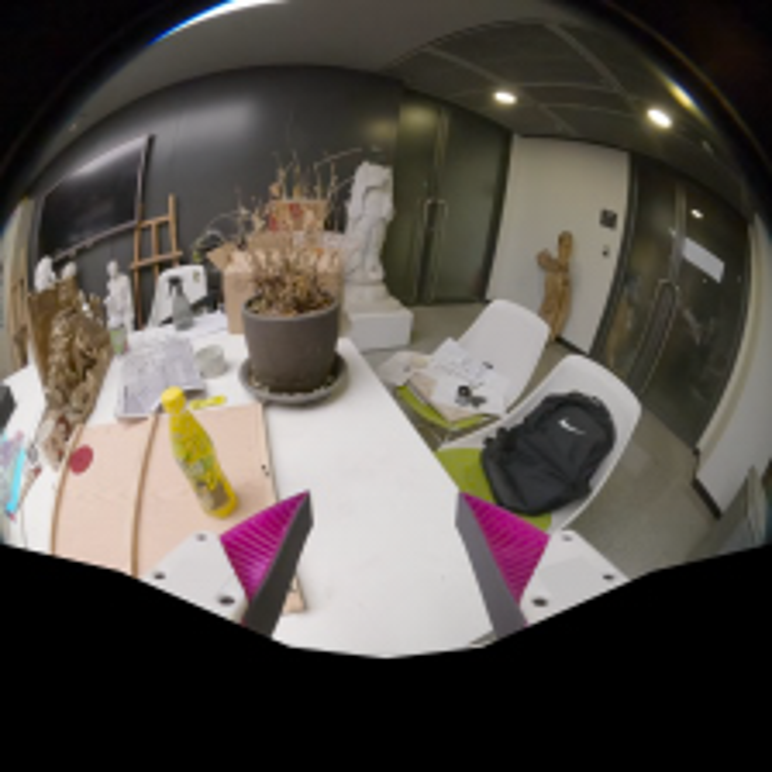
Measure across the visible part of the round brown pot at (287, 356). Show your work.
True size ≈ 19.0 cm
Edge pixels: (249, 344), (336, 344)
Size in the image = 336 − 249 = 87 px
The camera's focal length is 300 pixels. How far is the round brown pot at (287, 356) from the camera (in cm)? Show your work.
Distance = focal length × true size ÷ size in the image = 300 × 19.0 ÷ 87 = 65.5 cm
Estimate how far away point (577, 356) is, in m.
0.923
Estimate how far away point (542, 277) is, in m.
3.164
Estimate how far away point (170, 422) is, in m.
0.301
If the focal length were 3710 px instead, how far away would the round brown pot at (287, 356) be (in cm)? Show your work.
Distance = focal length × true size ÷ size in the image = 3710 × 19.0 ÷ 87 = 810.2 cm
